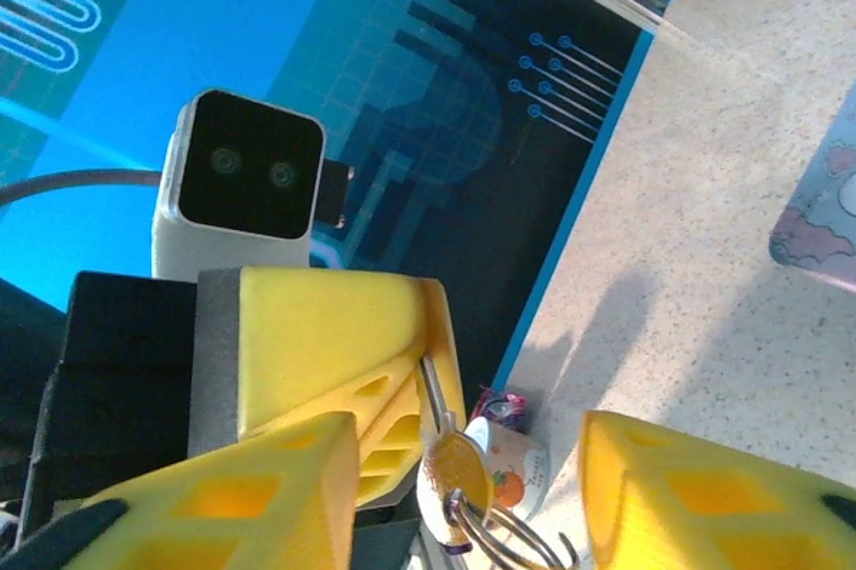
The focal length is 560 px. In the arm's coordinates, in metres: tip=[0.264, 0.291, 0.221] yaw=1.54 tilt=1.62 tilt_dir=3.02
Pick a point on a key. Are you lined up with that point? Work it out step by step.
Key: at (452, 463)
Going straight down, the gripper lands: below the image
Offset right in the image ≈ -0.018 m
Offset up in the image ≈ 0.015 m
Image right, in the arm's axes = (cos(yaw), sin(yaw)) = (cos(1.54), sin(1.54)) = (0.031, 1.000)
Image up, in the arm's axes = (-sin(yaw), cos(yaw)) = (-1.000, 0.031)
Move = offset right × image right + offset up × image up = -0.018 × (0.031, 1.000) + 0.015 × (-1.000, 0.031) = (-0.016, -0.018) m
New position = tip + move = (0.264, 0.291) + (-0.016, -0.018) = (0.248, 0.273) m
Distance to move = √((-0.016)² + (-0.018)²) = 0.024 m
Lined up (within 0.02 m)? 0.024 ≥ 0.02, so no
